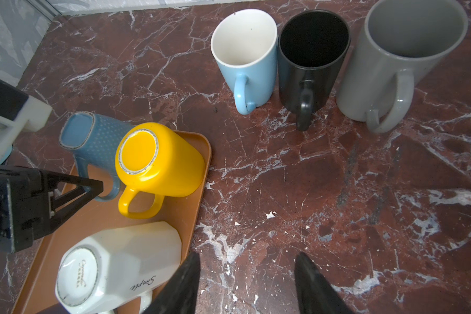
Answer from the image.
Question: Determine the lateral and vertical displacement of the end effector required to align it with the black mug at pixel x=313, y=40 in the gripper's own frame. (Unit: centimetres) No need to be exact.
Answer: Go 10 cm to the right and 11 cm up.

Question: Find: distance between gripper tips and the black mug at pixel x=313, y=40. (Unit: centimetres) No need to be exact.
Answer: It measures 27 cm.

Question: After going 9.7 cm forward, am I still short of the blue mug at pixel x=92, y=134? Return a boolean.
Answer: True

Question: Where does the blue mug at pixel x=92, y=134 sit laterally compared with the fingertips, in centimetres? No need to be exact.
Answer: 19 cm to the left, approximately.

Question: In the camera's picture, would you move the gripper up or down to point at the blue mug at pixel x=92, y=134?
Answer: That's a move up.

